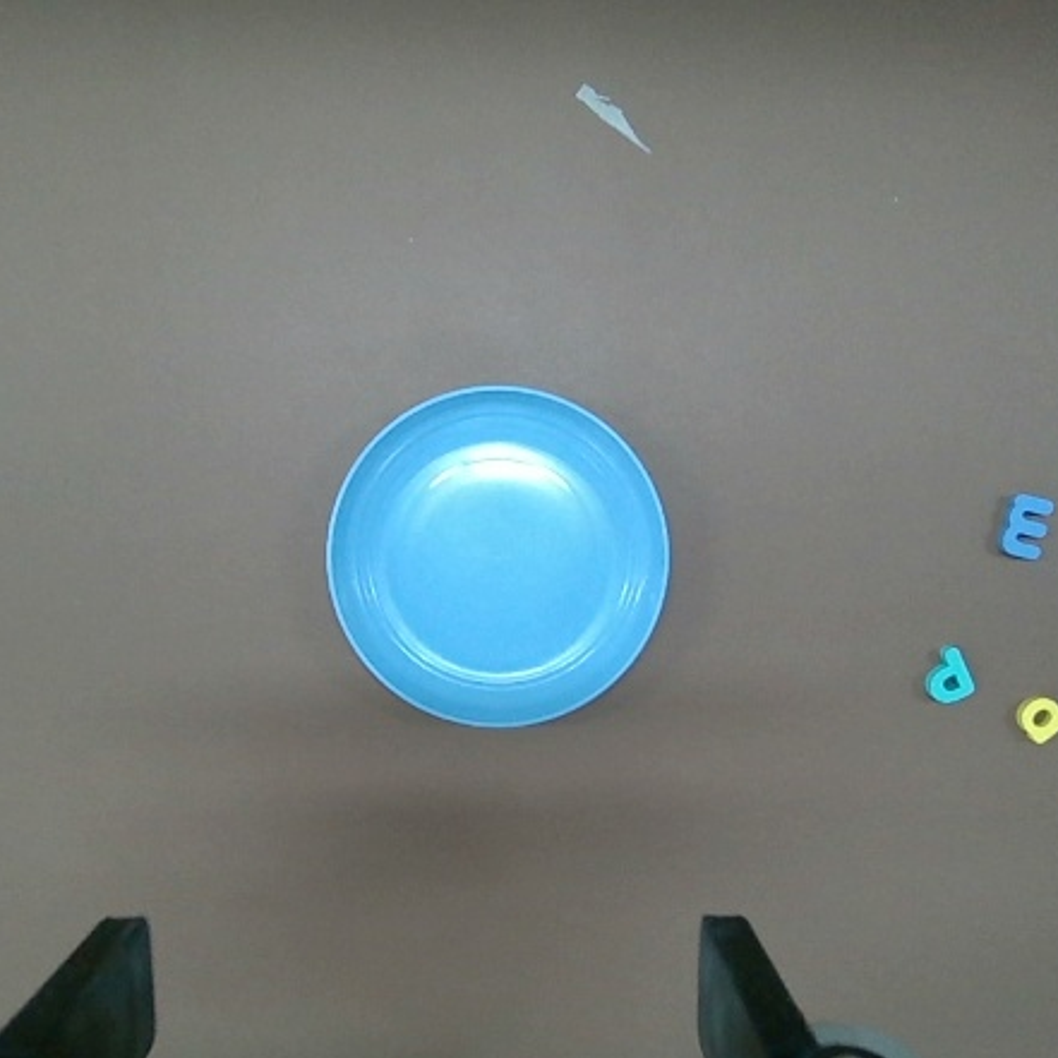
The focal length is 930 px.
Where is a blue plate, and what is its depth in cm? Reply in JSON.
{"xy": [497, 557], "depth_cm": 55.4}
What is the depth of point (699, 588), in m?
0.56
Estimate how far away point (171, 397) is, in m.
0.55
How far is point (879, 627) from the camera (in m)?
0.56
